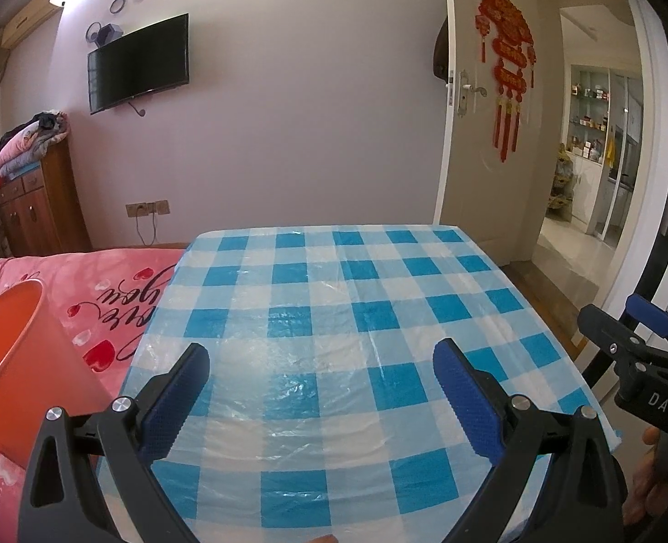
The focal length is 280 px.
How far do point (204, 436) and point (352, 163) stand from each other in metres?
1.467

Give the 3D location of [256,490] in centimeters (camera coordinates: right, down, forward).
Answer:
(-6.3, 18.8, 17.9)

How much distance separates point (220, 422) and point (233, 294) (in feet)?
0.679

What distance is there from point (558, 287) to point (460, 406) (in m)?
2.052

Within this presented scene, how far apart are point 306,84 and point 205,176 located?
2.494ft

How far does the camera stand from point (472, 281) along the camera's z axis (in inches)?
17.52

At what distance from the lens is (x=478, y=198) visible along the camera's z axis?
1.235 meters

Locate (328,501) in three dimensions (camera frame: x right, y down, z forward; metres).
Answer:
(-0.002, 0.192, 0.176)

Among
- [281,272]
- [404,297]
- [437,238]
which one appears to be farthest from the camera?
[437,238]

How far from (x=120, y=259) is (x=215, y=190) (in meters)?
0.932

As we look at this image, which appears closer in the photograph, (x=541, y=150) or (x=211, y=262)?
(x=211, y=262)

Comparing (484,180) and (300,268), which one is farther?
(484,180)

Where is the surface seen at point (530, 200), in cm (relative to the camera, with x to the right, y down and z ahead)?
(124.5, -43.8, 141.0)

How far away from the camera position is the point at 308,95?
1.227 metres

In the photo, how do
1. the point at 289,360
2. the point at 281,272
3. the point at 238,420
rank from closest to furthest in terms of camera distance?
the point at 238,420, the point at 289,360, the point at 281,272

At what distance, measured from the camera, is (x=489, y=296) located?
40.8 cm

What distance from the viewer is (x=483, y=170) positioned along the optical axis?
1159 millimetres

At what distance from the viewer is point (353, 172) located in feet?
4.859

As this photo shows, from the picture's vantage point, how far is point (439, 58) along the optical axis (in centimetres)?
102.5

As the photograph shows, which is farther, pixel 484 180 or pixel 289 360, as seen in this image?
pixel 484 180

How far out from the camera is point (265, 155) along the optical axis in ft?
4.571

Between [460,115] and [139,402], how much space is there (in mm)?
1286

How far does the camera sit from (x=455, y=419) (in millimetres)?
240
